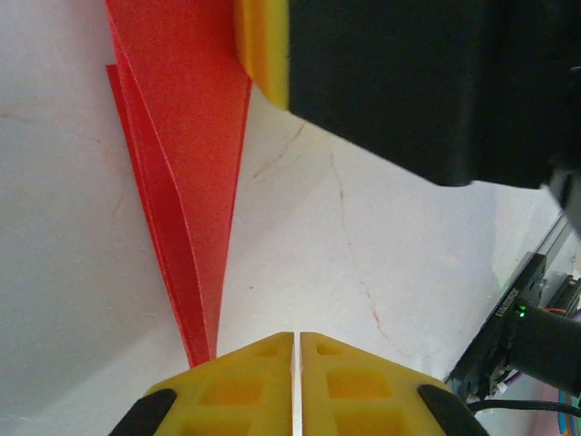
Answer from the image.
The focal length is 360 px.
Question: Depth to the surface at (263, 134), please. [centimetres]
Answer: about 11.2 cm

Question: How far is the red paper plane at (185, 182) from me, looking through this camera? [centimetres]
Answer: about 9.4 cm

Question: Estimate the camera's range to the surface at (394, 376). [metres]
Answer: about 0.067 m

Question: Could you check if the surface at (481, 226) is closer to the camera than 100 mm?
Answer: no

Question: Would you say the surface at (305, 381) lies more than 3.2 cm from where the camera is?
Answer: yes

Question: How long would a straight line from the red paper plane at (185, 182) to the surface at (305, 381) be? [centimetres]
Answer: about 5.7 cm

